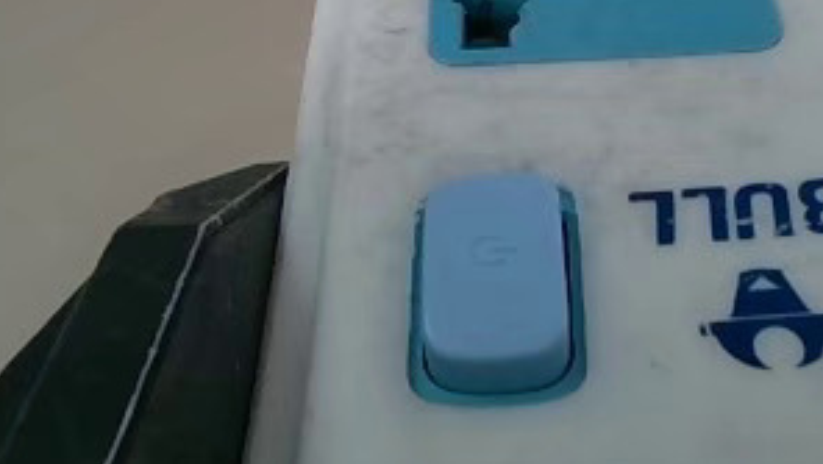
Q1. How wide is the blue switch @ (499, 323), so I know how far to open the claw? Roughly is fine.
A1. 1 cm

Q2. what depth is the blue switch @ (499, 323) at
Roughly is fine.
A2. 8 cm

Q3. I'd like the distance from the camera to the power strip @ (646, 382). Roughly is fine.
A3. 7 cm

